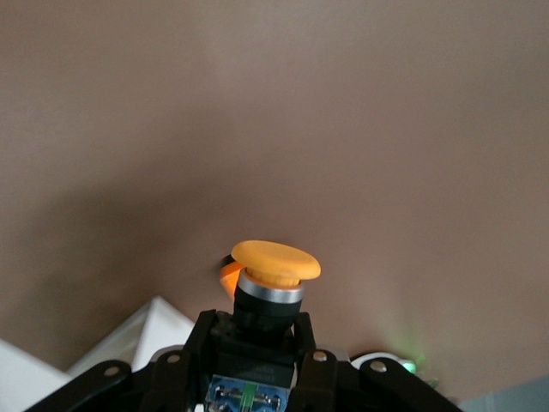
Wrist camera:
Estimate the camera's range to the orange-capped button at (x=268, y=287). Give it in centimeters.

13.6 cm.

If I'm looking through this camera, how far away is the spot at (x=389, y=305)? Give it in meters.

0.656 m.

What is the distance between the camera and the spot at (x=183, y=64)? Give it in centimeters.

45.7 cm.

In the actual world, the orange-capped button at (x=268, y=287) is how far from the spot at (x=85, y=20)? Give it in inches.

18.4 in.

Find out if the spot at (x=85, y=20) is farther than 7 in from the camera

Yes.

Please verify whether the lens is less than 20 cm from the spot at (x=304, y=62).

No.

